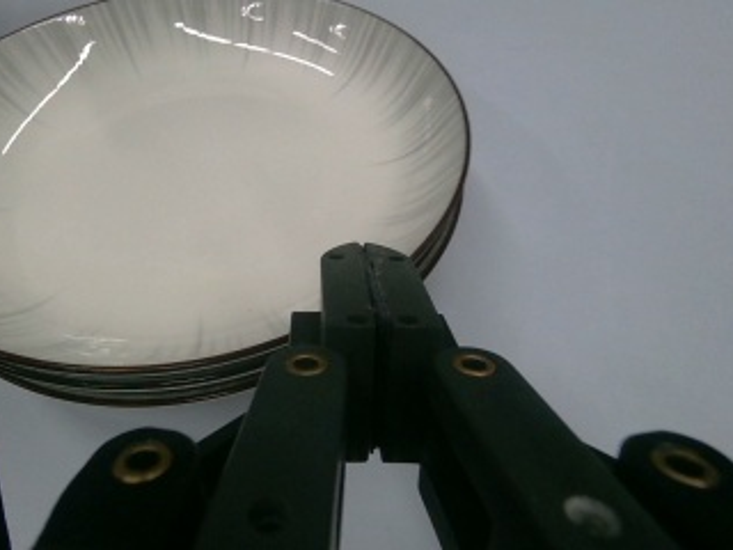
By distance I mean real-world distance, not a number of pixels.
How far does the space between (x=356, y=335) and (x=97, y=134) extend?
18.6 centimetres

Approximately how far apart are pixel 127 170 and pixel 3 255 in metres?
0.055

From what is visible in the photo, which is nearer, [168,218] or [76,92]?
[168,218]

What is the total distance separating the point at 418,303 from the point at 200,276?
10.3cm

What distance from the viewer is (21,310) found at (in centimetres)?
15.2

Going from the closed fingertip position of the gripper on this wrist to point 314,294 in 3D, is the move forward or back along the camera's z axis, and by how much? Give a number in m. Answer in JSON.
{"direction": "forward", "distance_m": 0.049}

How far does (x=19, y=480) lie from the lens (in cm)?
12.9

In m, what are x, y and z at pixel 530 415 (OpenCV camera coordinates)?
(0.020, 0.017, 0.062)

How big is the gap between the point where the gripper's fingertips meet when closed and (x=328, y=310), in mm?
29

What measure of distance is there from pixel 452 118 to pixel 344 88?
5.9cm

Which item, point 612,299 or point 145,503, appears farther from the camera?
point 612,299

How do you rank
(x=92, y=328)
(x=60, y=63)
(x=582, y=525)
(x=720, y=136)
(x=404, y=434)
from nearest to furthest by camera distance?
(x=582, y=525) < (x=404, y=434) < (x=92, y=328) < (x=60, y=63) < (x=720, y=136)

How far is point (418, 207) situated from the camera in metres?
0.175

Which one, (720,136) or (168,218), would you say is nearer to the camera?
(168,218)

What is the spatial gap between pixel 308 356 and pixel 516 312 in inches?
4.52

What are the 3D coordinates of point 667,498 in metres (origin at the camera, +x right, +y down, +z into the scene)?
(0.031, 0.024, 0.055)

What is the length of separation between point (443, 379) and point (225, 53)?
0.694 ft

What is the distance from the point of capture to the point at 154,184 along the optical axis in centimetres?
18.9

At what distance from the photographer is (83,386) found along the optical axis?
4.18 inches

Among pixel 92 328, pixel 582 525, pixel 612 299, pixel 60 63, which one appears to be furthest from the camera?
pixel 60 63

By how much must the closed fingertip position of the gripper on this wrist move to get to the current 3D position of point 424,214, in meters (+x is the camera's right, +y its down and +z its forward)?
(0.021, -0.027, 0.058)

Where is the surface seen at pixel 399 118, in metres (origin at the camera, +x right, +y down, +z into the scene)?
(0.013, -0.063, 0.200)

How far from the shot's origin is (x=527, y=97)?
249mm

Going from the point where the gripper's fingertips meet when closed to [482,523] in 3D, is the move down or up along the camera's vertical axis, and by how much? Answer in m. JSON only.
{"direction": "down", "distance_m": 0.023}

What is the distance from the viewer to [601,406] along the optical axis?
154mm

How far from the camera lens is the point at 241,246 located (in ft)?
0.568

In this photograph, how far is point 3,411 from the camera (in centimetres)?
13.9
